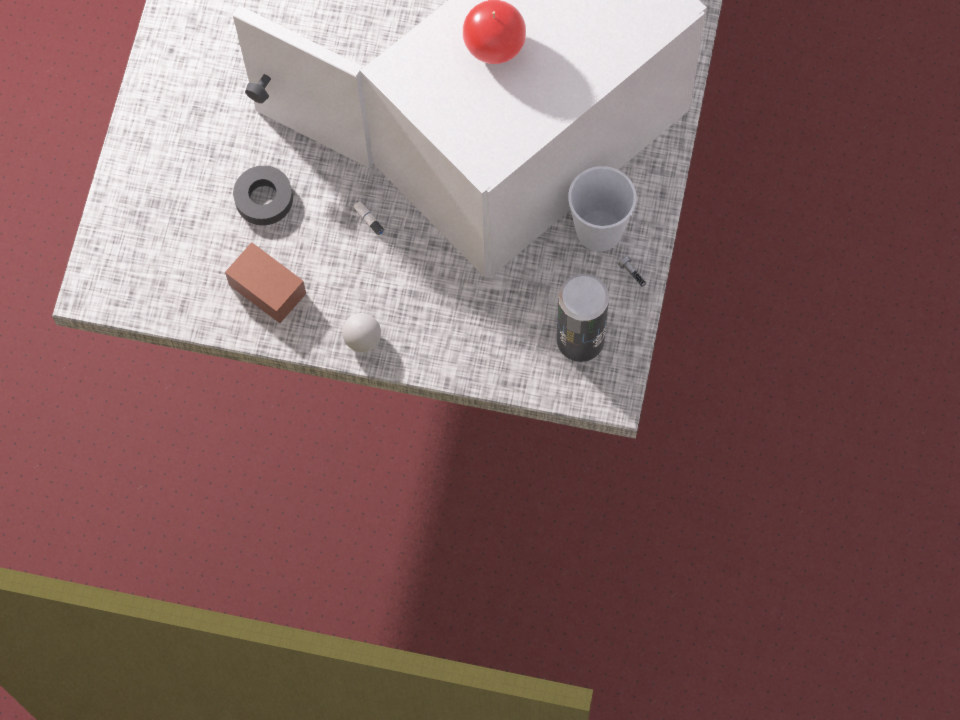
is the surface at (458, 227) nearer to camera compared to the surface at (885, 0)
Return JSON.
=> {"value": true}
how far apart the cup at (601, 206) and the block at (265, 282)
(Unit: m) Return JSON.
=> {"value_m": 0.39}
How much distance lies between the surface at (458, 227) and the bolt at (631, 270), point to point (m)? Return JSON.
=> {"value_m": 0.20}
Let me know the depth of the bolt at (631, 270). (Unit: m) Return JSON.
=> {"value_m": 2.47}
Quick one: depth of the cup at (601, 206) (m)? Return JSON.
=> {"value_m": 2.50}
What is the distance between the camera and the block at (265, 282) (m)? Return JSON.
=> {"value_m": 2.45}
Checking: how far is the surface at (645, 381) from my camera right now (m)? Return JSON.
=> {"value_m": 2.44}
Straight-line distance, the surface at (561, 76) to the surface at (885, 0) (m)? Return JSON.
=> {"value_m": 1.19}
